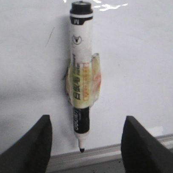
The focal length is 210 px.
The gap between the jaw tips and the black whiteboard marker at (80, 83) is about 5 centimetres.
